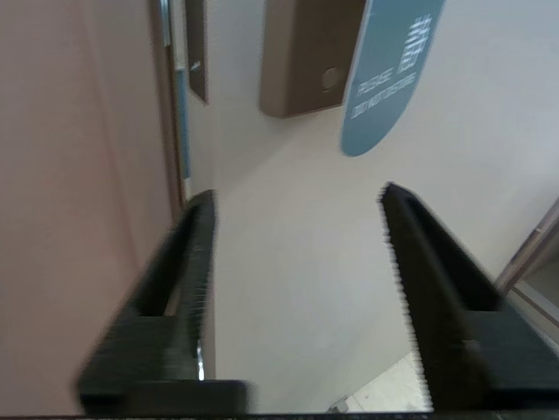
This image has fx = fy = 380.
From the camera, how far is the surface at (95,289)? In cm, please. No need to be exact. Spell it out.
Thirty-five centimetres
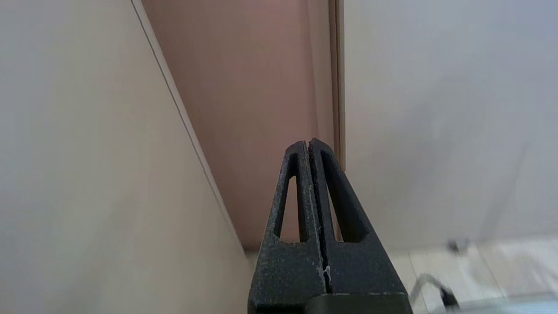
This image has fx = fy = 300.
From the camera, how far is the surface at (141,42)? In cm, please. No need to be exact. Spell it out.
Forty-three centimetres
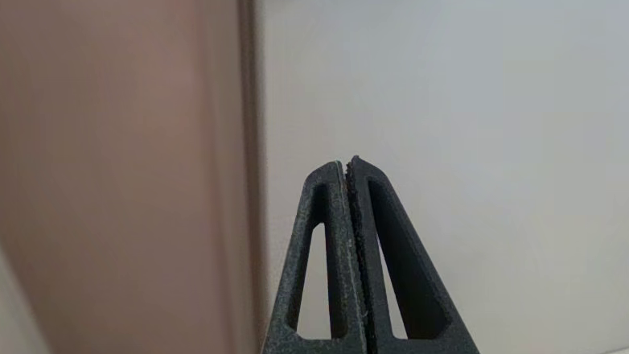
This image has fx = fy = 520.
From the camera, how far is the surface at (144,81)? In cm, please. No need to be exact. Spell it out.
Fifty-five centimetres
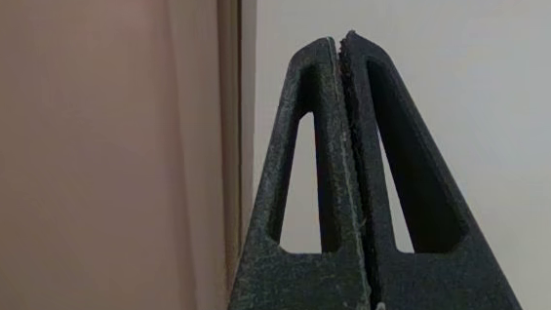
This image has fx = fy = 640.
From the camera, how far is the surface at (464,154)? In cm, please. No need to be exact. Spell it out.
Fifty-six centimetres
